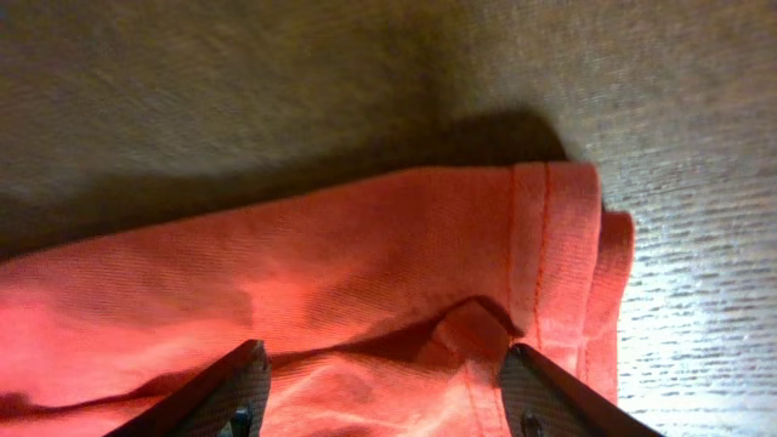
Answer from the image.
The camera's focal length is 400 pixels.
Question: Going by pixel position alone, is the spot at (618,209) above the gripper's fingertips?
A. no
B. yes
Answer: B

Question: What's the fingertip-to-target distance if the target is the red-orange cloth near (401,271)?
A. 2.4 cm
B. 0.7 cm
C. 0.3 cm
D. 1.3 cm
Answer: A

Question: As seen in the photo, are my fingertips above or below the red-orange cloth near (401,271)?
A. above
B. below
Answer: B

